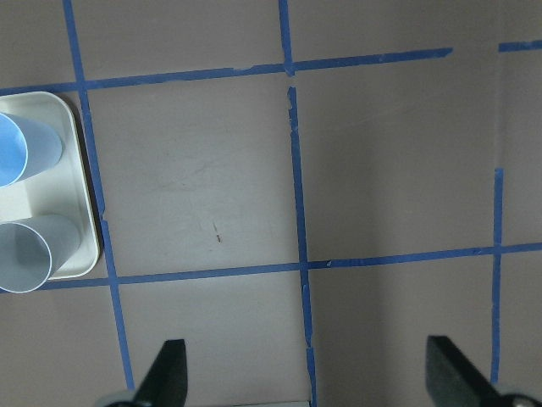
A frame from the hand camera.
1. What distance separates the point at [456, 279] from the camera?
About 49.5 centimetres.
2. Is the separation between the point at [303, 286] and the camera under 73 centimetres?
Yes.
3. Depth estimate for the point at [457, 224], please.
About 48.1 centimetres.
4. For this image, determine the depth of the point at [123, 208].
About 47.9 centimetres.
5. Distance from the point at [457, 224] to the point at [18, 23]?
About 56.3 centimetres.
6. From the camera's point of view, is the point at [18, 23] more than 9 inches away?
Yes.
